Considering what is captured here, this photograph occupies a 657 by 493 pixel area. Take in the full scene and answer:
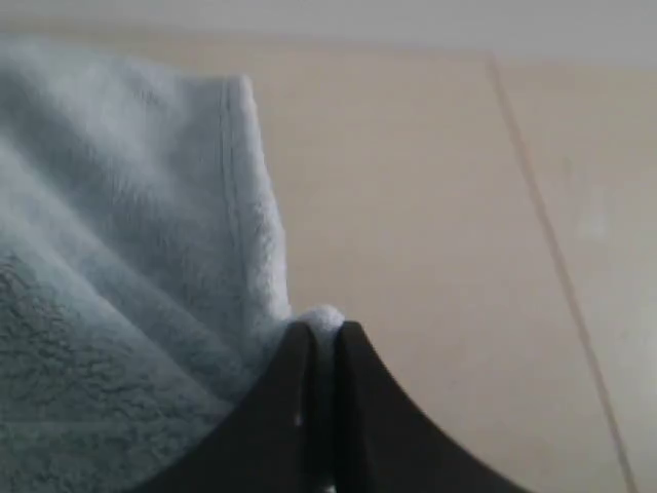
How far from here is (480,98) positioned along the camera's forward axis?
1.591 ft

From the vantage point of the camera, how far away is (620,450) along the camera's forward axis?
0.37 metres

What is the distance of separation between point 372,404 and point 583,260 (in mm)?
408

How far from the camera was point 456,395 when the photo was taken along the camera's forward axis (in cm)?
35.5

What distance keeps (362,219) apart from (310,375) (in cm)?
30.4

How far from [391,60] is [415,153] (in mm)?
105

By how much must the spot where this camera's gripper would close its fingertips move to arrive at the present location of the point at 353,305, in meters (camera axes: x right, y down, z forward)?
(0.020, 0.025, 0.243)

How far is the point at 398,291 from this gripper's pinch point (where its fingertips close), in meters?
0.26

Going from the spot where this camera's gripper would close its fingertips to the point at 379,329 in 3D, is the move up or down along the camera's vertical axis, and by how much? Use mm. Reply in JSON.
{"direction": "down", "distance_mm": 41}

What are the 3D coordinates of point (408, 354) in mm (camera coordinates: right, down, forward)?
(57, 91, 358)

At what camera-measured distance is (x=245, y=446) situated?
6.9 centimetres

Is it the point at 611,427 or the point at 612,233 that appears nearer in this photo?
the point at 611,427

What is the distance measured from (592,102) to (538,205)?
157mm

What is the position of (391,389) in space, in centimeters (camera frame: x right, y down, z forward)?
(1.1, 2.8, 8.8)

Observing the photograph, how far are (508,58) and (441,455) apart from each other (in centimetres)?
52.1

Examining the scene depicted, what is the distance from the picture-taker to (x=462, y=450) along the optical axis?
71 millimetres

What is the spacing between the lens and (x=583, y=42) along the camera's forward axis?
1.740 feet

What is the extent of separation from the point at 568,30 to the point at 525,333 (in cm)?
31.5

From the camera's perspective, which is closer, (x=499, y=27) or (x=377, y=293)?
(x=377, y=293)

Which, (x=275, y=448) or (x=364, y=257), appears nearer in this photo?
(x=275, y=448)

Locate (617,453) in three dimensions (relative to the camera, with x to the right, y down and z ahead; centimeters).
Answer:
(21.2, 16.6, 37.2)

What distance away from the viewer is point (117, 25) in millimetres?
426

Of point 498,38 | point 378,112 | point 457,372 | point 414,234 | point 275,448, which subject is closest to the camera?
point 275,448

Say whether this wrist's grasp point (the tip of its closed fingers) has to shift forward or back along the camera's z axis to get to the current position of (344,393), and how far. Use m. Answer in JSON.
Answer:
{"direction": "back", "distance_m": 0.029}

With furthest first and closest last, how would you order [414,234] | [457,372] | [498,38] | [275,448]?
1. [498,38]
2. [414,234]
3. [457,372]
4. [275,448]

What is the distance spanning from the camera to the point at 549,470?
13.87 inches

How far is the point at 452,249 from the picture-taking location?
1.325ft
